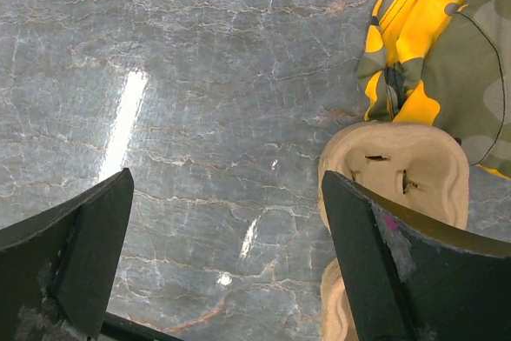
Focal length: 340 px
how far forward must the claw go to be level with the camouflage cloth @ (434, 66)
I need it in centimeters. 14.8 centimeters.
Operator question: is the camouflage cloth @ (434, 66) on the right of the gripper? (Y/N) Y.
